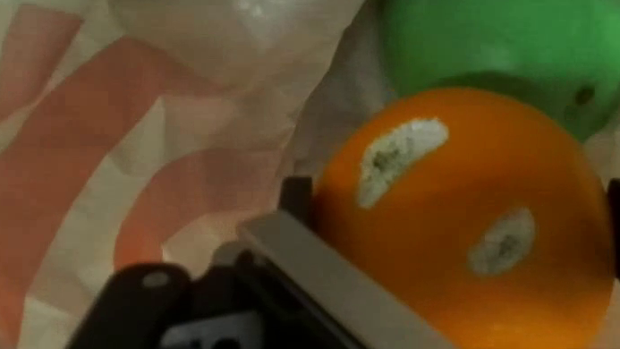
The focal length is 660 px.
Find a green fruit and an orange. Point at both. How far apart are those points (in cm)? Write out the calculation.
Green fruit: pixel (507, 14), depth ~ 18.3 cm
Orange: pixel (457, 217), depth ~ 13.7 cm
Offset across the image ~ 5.4 cm
Depth offset = 18.3 - 13.7 = 4.6 cm
Distance = sqrt(offset across the image**2 + depth offset**2) = sqrt(5.4**2 + 4.6**2) = 7.1 cm
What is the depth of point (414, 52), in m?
0.197
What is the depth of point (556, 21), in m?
0.182
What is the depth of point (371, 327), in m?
0.091
